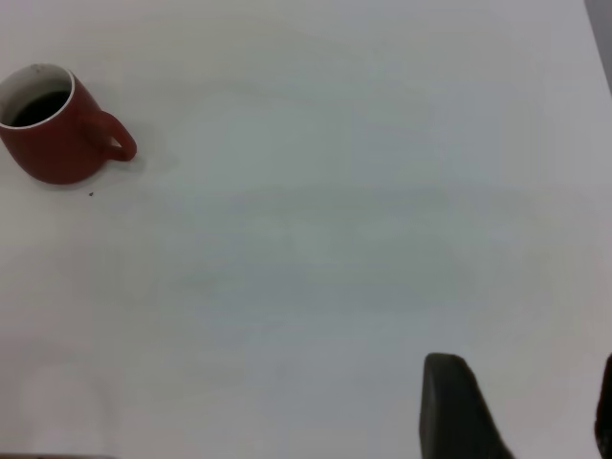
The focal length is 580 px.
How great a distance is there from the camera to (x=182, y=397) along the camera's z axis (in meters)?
0.48

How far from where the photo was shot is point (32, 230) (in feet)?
1.87

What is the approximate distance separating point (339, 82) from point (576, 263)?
1.021 ft

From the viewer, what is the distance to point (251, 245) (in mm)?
555

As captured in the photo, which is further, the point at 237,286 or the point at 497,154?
the point at 497,154

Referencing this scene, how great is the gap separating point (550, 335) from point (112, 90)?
520mm

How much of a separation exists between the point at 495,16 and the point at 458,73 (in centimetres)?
10.6

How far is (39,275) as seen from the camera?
54.6cm

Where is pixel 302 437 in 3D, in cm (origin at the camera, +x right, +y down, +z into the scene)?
(0.1, 16.1, 46.4)

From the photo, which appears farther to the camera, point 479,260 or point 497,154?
point 497,154

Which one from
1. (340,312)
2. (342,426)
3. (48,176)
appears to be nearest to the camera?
(342,426)

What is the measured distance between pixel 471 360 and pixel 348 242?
0.500 feet

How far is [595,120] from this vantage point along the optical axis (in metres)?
0.62

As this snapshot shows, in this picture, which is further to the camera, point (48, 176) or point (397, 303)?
point (48, 176)

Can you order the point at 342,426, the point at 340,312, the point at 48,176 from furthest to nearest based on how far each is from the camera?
the point at 48,176, the point at 340,312, the point at 342,426

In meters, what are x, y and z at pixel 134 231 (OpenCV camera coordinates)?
(-0.162, -0.002, 0.567)

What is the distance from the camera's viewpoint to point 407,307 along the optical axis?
518mm

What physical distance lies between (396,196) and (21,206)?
1.227 ft

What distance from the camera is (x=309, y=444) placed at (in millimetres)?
461

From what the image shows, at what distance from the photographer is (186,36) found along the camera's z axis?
27.69 inches

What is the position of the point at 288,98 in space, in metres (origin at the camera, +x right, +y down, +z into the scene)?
(-0.014, -0.151, 0.648)

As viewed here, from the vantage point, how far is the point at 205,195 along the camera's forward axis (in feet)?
1.92

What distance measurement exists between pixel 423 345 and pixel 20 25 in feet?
2.02
